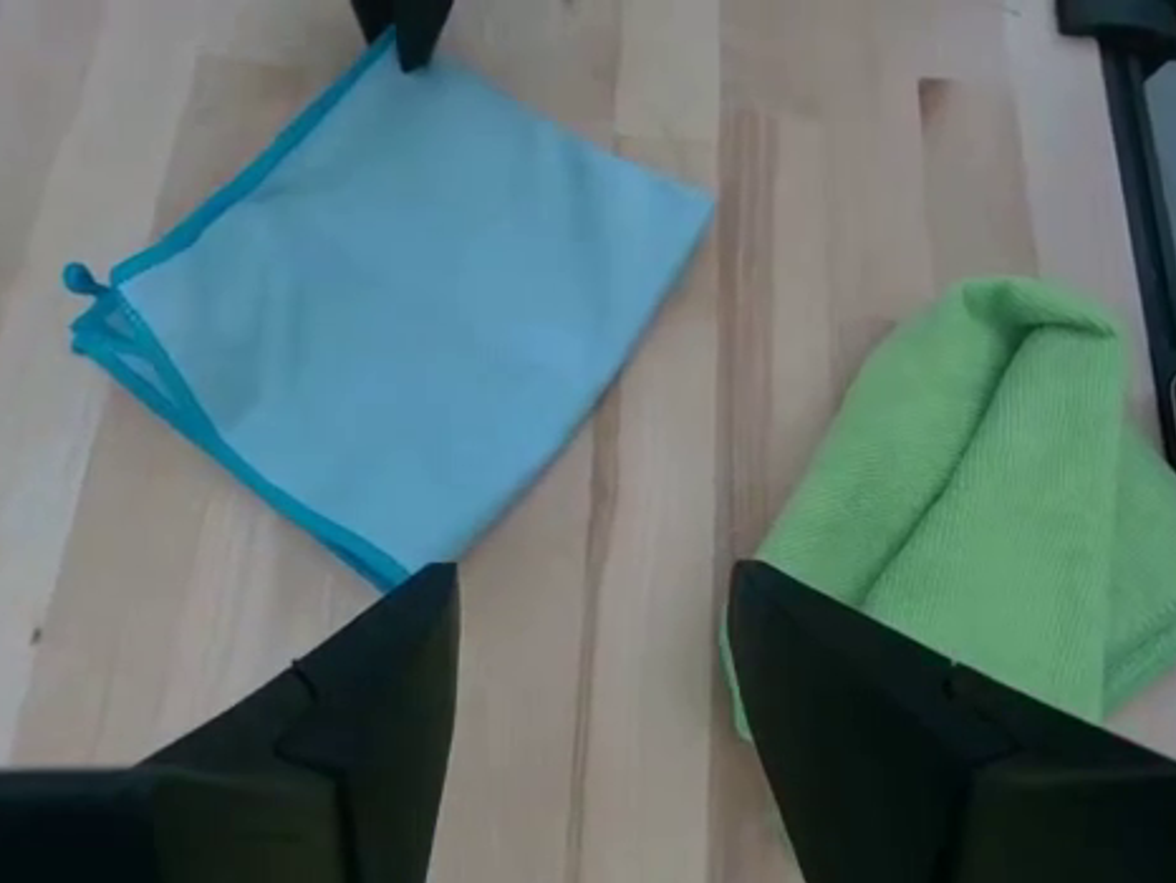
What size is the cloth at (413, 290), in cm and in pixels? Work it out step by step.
True span ≈ 17.3 cm
Edge pixels: (251, 165), (580, 420)
Span in pixels = √((580 − 251)² + (420 − 165)²) = 416 px
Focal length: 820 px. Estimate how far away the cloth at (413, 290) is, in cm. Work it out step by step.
Depth = focal length × true span / span in pixels = 820 × 17.3 / 416 = 34.1 cm
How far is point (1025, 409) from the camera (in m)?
0.287
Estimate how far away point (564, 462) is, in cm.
31.0
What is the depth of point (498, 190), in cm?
34.6
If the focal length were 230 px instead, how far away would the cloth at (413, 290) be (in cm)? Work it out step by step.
Depth = focal length × true span / span in pixels = 230 × 17.3 / 416 = 9.6 cm
